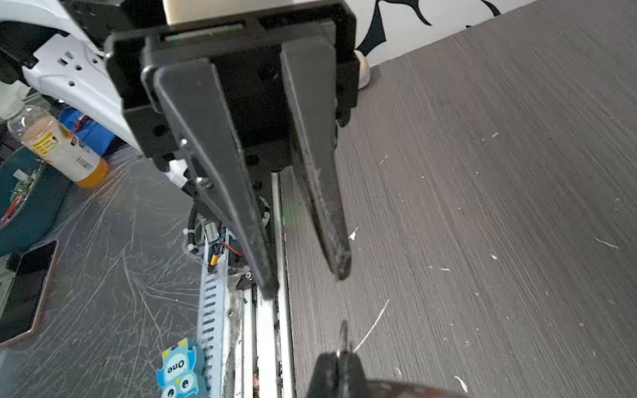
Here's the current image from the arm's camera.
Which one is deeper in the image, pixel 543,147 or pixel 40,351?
pixel 40,351

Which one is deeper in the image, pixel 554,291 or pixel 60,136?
pixel 60,136

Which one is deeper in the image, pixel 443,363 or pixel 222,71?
pixel 443,363

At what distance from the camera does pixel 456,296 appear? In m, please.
approx. 0.419 m

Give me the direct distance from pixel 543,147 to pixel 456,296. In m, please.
approx. 0.229 m

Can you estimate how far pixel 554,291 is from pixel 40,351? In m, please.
approx. 0.698 m

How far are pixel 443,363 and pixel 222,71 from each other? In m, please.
approx. 0.364 m

